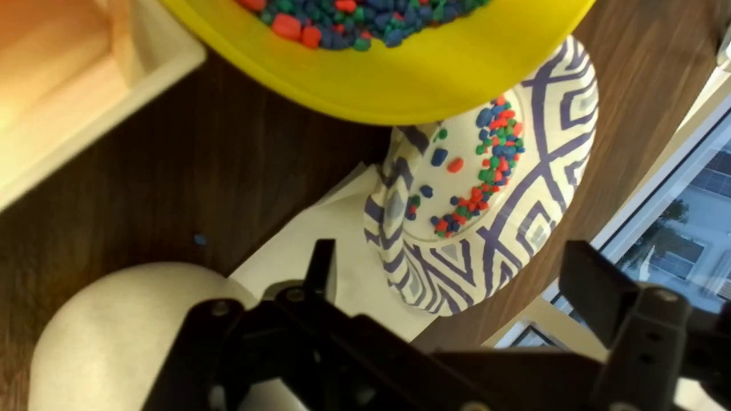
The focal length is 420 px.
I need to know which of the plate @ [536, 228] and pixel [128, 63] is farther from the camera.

the plate @ [536, 228]

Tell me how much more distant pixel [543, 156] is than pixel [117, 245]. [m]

0.089 m

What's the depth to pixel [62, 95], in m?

0.118 m

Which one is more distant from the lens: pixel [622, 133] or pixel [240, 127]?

pixel [622, 133]

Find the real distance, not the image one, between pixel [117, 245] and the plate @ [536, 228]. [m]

0.218 m

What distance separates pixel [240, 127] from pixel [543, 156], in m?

0.175 m

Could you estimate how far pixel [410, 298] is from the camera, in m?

0.203 m

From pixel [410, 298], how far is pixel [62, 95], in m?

0.156 m

